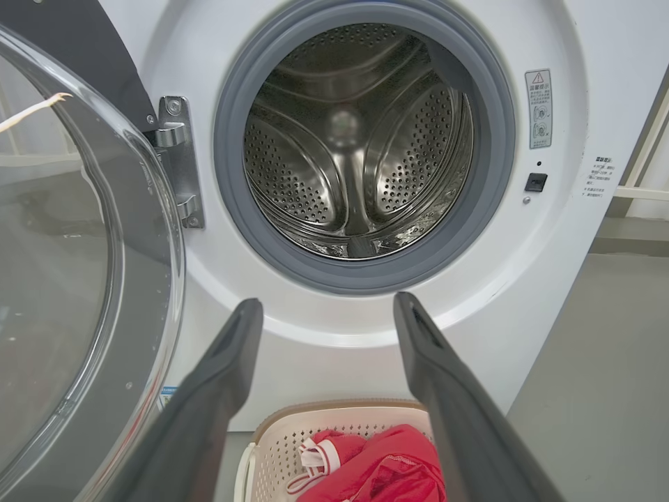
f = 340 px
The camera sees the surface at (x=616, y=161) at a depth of 34 centimeters.
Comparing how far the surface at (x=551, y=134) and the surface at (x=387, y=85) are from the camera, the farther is the surface at (x=387, y=85).
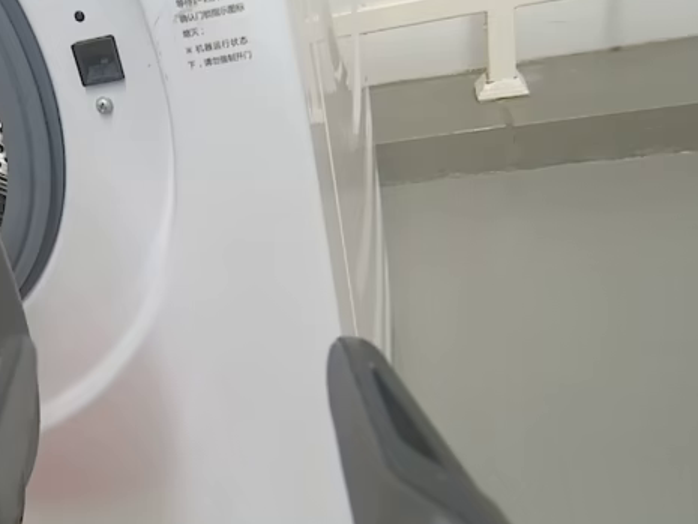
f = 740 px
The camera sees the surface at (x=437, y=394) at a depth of 73 centimeters.
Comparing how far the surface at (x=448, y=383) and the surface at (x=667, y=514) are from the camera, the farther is the surface at (x=448, y=383).
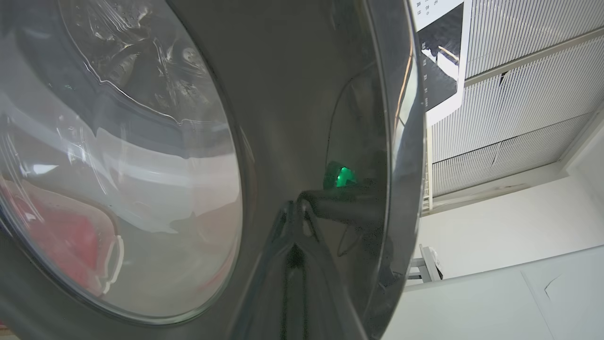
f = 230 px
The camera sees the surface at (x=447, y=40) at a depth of 29 centimeters.
